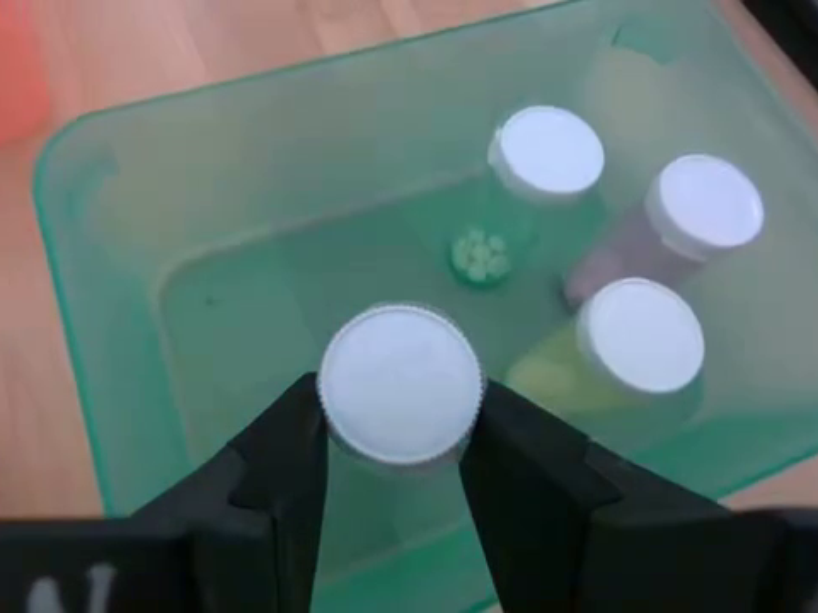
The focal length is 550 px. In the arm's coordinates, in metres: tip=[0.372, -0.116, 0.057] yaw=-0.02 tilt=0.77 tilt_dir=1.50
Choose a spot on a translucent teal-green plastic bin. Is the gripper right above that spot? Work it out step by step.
Translucent teal-green plastic bin: pixel (128, 222)
Going straight down, the gripper lands at: (401, 401)
Offset right in the picture ~ -0.085 m
Offset up in the picture ~ 0.076 m
Picture right, in the arm's axes = (cos(yaw), sin(yaw)) = (cos(-0.02), sin(-0.02)) = (1.000, -0.020)
Picture up, in the arm's axes = (-sin(yaw), cos(yaw)) = (0.020, 1.000)
Move = offset right * picture right + offset up * picture up = -0.085 * (1.000, -0.020) + 0.076 * (0.020, 1.000) = (-0.083, 0.078) m
New position = tip + move = (0.372, -0.116) + (-0.083, 0.078) = (0.289, -0.038) m
Distance to move = sqrt((-0.083)**2 + 0.078**2) = 0.114 m
Lined up (within 0.02 m)? 0.114 >= 0.02, so no
